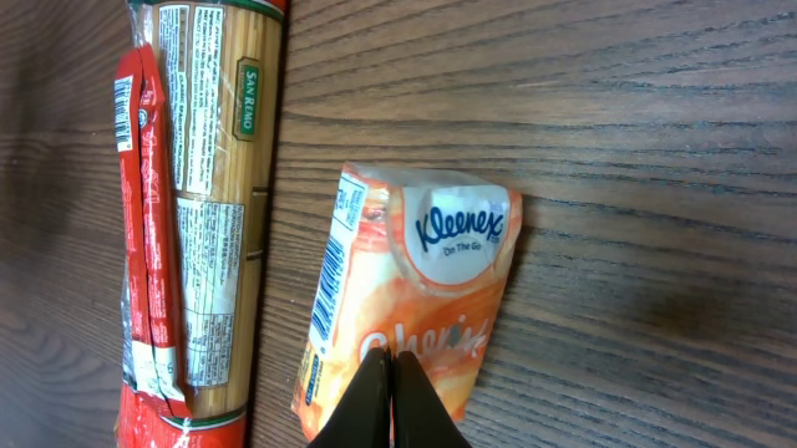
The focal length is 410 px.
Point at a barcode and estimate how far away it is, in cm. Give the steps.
Position in the image: (122, 85)
Edge pixels: (123, 79), (123, 149)
Size in the image = 149 - 79 = 70 px
Actual size: about 3.0 cm
Depth = focal length * actual size / size in the image = 410 * 3.0 / 70 = 17.6 cm
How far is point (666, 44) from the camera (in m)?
0.11
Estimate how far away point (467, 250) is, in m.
0.11
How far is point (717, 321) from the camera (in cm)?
10.4
